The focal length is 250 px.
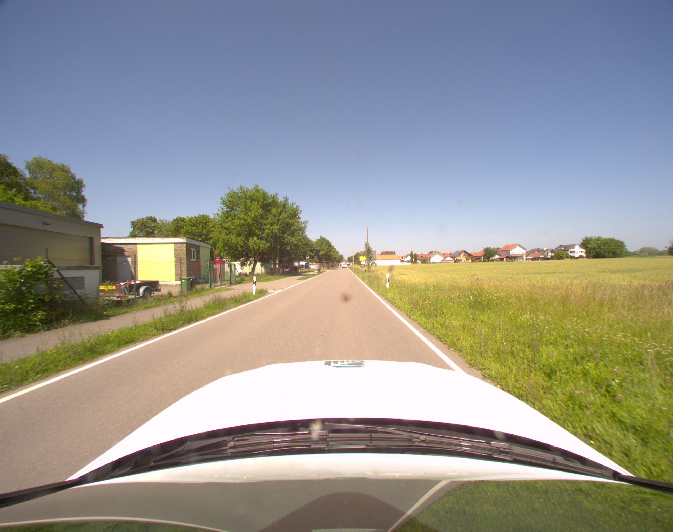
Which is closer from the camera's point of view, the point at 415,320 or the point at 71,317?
the point at 415,320

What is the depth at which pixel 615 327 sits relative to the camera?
4806 millimetres

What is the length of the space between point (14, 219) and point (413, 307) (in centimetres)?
1946

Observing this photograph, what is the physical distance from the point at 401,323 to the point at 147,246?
21880 millimetres

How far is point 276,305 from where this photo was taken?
10.1 m

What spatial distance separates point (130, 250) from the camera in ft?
65.0

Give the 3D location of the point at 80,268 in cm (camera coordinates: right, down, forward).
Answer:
(-839, 12, 810)

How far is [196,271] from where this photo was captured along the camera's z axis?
2316 cm

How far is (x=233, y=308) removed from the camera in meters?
9.51

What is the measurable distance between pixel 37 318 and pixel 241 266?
118 feet

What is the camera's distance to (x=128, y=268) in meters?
19.8

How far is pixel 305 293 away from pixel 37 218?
49.4ft

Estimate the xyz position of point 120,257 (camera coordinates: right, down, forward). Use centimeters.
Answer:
(-1726, -58, 1969)

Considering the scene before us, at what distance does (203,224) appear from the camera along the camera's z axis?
2357 inches

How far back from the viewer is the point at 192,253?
2247cm

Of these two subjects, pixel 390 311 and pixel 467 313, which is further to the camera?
pixel 390 311

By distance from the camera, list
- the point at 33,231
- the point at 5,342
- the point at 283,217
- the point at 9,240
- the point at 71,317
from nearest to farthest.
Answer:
1. the point at 5,342
2. the point at 71,317
3. the point at 9,240
4. the point at 33,231
5. the point at 283,217

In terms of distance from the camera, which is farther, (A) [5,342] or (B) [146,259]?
(B) [146,259]

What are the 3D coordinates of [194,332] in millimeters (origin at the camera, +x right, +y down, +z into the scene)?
(-3501, 1609, 6029)

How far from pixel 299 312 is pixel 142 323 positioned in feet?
13.6

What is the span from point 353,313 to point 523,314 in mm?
4508

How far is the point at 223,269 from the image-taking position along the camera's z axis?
65.7ft

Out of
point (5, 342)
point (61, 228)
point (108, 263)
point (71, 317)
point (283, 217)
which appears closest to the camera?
point (5, 342)
